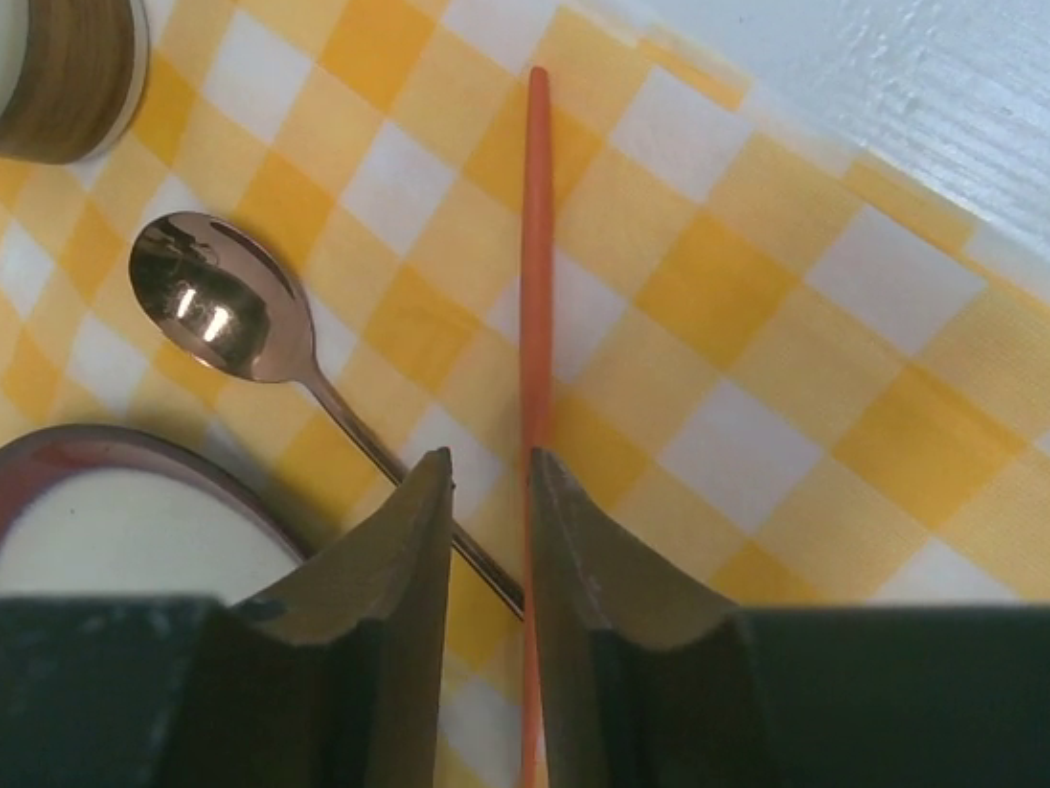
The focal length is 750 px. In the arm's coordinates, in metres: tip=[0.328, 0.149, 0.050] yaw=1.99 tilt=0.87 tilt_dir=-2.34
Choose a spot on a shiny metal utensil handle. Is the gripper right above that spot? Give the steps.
Shiny metal utensil handle: pixel (497, 578)
Going straight down, the gripper lands at: (541, 442)
Error right in the picture ≈ -0.014 m
Error up in the picture ≈ -0.036 m
Picture right, in the arm's axes = (cos(yaw), sin(yaw)) = (cos(1.99), sin(1.99)) = (-0.407, 0.913)
Picture up, in the arm's axes = (-sin(yaw), cos(yaw)) = (-0.913, -0.407)
Move = error right × picture right + error up × picture up = -0.014 × (-0.407, 0.913) + (-0.036) × (-0.913, -0.407) = (0.039, 0.002) m
New position = tip + move = (0.328, 0.149) + (0.039, 0.002) = (0.367, 0.151) m
Length of the move = √(0.039² + 0.002²) = 0.039 m
Lined up (within 0.02 m)? 0.039 ≥ 0.02, so no
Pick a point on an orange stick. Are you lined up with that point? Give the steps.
Orange stick: pixel (539, 156)
Going straight down, the gripper lands at: (541, 442)
Error right in the picture ≈ 0.001 m
Error up in the picture ≈ 0.065 m
Picture right, in the arm's axes = (cos(yaw), sin(yaw)) = (cos(1.99), sin(1.99)) = (-0.407, 0.913)
Picture up, in the arm's axes = (-sin(yaw), cos(yaw)) = (-0.913, -0.407)
Move = error right × picture right + error up × picture up = 0.001 × (-0.407, 0.913) + 0.065 × (-0.913, -0.407) = (-0.060, -0.026) m
New position = tip + move = (0.328, 0.149) + (-0.060, -0.026) = (0.268, 0.123) m
Length of the move = √((-0.060)² + (-0.026)²) = 0.065 m
Lined up (within 0.02 m)? 0.065 ≥ 0.02, so no
